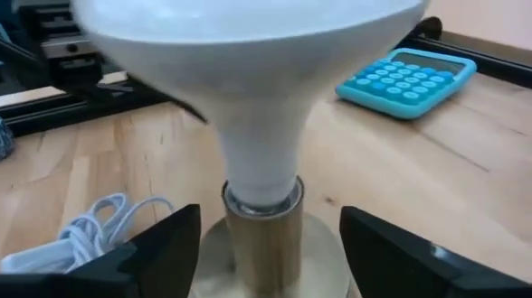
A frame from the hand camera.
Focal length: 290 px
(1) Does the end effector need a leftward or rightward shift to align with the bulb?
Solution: left
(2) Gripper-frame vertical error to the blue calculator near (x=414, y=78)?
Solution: up: 29 mm
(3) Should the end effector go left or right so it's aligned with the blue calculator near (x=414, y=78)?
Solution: right
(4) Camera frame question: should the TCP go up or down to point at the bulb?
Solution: up
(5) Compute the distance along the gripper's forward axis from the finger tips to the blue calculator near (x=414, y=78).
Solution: 259 mm
